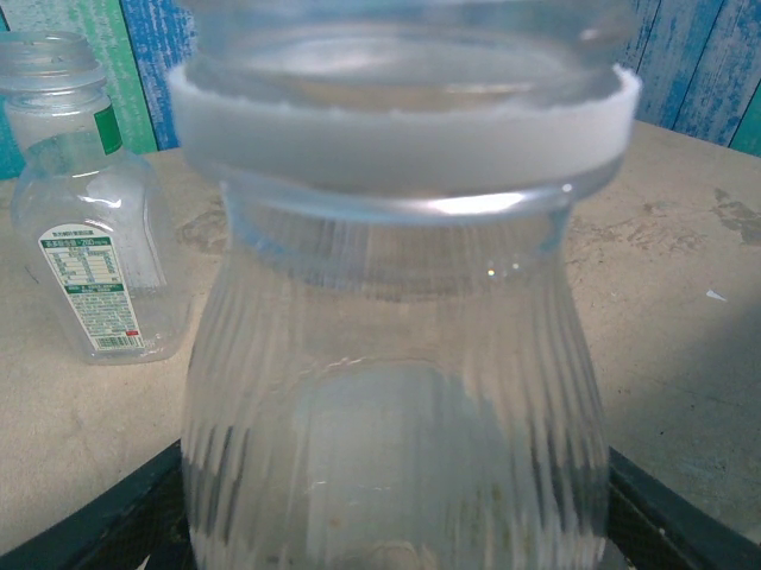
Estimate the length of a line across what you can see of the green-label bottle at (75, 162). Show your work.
Physical span ~ 16.2 cm
Edges: (41, 32), (129, 363)
Apparent span = sqrt((129 - 41)**2 + (363 - 32)**2) = 342 px
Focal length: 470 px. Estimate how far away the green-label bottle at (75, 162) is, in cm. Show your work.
Distance = focal length * physical span / apparent span = 470 * 16.2 / 342 = 22.3 cm
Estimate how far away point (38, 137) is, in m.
0.191
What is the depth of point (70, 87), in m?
0.187
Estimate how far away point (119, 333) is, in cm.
24.3
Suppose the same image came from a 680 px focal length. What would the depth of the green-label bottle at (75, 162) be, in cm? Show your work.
Distance = focal length * physical span / apparent span = 680 * 16.2 / 342 = 32.2 cm
